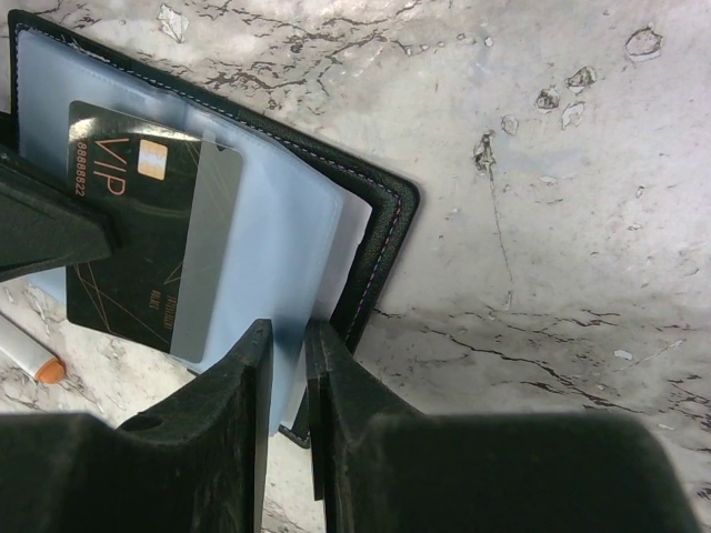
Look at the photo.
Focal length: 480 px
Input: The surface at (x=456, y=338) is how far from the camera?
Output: 0.136 metres
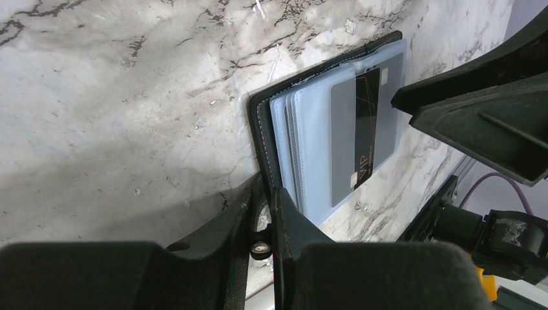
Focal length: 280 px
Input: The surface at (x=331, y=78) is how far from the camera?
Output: 0.155 metres
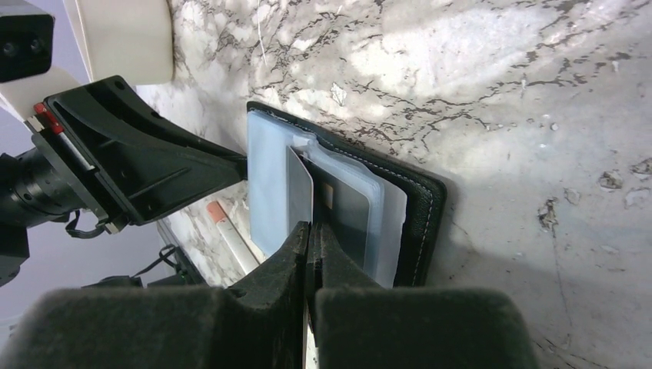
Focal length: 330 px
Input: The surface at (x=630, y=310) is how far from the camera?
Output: 0.082 metres
